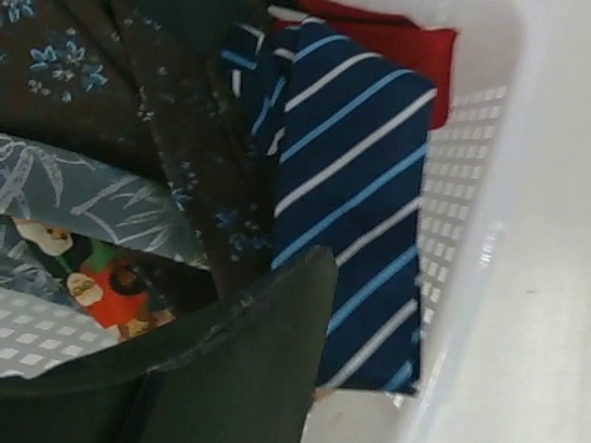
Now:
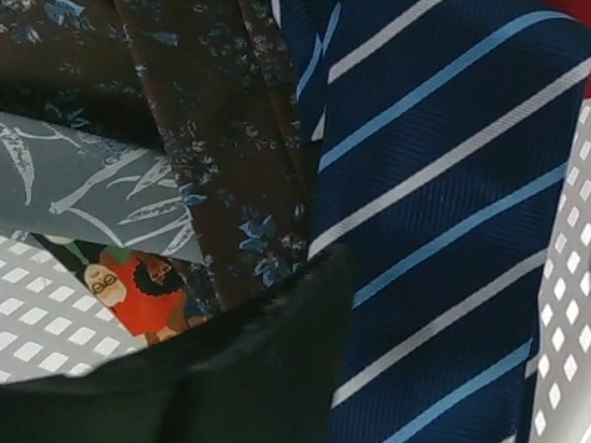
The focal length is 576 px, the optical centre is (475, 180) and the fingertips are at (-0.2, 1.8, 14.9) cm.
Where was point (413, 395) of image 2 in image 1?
[341, 290]
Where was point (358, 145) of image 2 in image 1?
[306, 146]
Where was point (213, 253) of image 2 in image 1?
[200, 229]
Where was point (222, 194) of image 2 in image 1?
[202, 196]
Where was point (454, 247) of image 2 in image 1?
[369, 195]
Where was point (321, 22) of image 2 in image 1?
[268, 89]
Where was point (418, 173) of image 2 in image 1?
[345, 156]
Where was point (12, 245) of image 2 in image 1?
out of view
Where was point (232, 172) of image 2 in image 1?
[208, 182]
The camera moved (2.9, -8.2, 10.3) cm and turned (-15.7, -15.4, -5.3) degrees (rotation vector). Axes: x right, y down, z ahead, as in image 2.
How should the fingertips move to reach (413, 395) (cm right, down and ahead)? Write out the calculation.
Same point in image 1: (341, 290)
Lens distortion: small
Corrected for the turn = (341, 290) rotated by (15.7, 15.4, 5.3) degrees = (498, 124)
Parallax in y = 124 - 395 = -271 px
Pixels from centre = 124 - 180 = -56 px
Depth = (focal length * move down - pixels from centre * move ahead) / parallax = (576 * (-8.2) - (-56) * 10.3) / (-271) = (-4723.2 - (-576.8)) / (-271) = -4146.4 / (-271) = 15.3 cm
Right of the camera = (x - centre x) * depth / focal length = (413 - 475) * 15.3 / 576 = -1.6 cm
Down from the camera = (y - centre y) * depth / focal length = (395 - 180) * 15.3 / 576 = 5.7 cm
Offset = (right, down, depth) - fingertips = (-1.6, 5.7, 15.3) - (-0.2, 1.8, 14.9) = (-1.4, 3.9, 0.4) cm
Would the fingertips close on that exact spot? no
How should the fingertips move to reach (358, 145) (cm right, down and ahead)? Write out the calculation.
Same point in image 1: (306, 146)
Lens distortion: small
Corrected for the turn = (306, 146) rotated by (15.7, 15.4, 5.3) degrees = (473, -24)
Parallax in y = -24 - 145 = -169 px
Pixels from centre = -24 - 180 = -204 px
Depth = (focal length * move down - pixels from centre * move ahead) / parallax = (576 * (-8.2) - (-204) * 10.3) / (-169) = (-4723.2 - (-2101.2)) / (-169) = -2622 / (-169) = 15.5 cm
Right of the camera = (x - centre x) * depth / focal length = (358 - 475) * 15.5 / 576 = -3.1 cm
Down from the camera = (y - centre y) * depth / focal length = (145 - 180) * 15.5 / 576 = -0.9 cm
Offset = (right, down, depth) - fingertips = (-3.1, -0.9, 15.5) - (-0.2, 1.8, 14.9) = (-2.9, -2.7, 0.6) cm
Would the fingertips close on that exact spot? no
